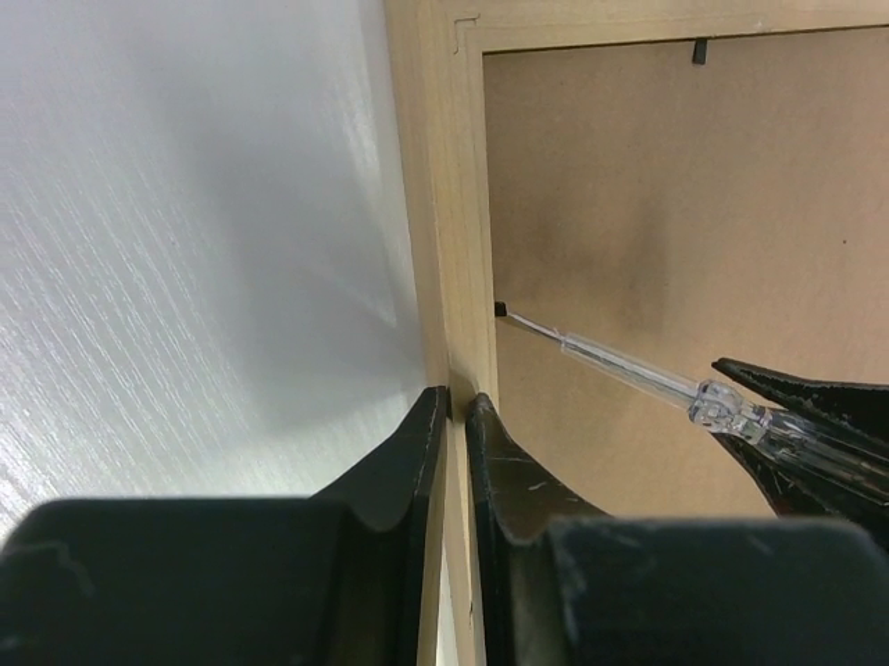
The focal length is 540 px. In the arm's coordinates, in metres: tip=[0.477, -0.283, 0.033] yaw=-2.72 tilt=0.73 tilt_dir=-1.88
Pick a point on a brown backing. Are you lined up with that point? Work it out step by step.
Brown backing: at (689, 215)
Spot straight below the gripper: (442, 393)
Error right in the picture ≈ 0.091 m
Error up in the picture ≈ 0.044 m
Picture right, in the arm's axes = (cos(yaw), sin(yaw)) = (cos(-2.72), sin(-2.72)) = (-0.912, -0.409)
Picture up, in the arm's axes = (-sin(yaw), cos(yaw)) = (0.409, -0.912)
Move = error right × picture right + error up × picture up = 0.091 × (-0.912, -0.409) + 0.044 × (0.409, -0.912) = (-0.065, -0.077) m
Goal = tip + move = (0.477, -0.283) + (-0.065, -0.077) = (0.412, -0.360) m
Length of the move = √((-0.065)² + (-0.077)²) = 0.101 m
Lined up (within 0.02 m)? 0.101 ≥ 0.02, so no
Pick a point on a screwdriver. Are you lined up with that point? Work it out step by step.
Screwdriver: at (798, 443)
Spot straight below the gripper: (442, 393)
Error right in the picture ≈ 0.071 m
Error up in the picture ≈ -0.007 m
Picture right, in the arm's axes = (cos(yaw), sin(yaw)) = (cos(-2.72), sin(-2.72)) = (-0.912, -0.409)
Picture up, in the arm's axes = (-sin(yaw), cos(yaw)) = (0.409, -0.912)
Move = error right × picture right + error up × picture up = 0.071 × (-0.912, -0.409) + (-0.007) × (0.409, -0.912) = (-0.068, -0.023) m
Goal = tip + move = (0.477, -0.283) + (-0.068, -0.023) = (0.409, -0.306) m
Length of the move = √((-0.068)² + (-0.023)²) = 0.072 m
Lined up (within 0.02 m)? 0.072 ≥ 0.02, so no
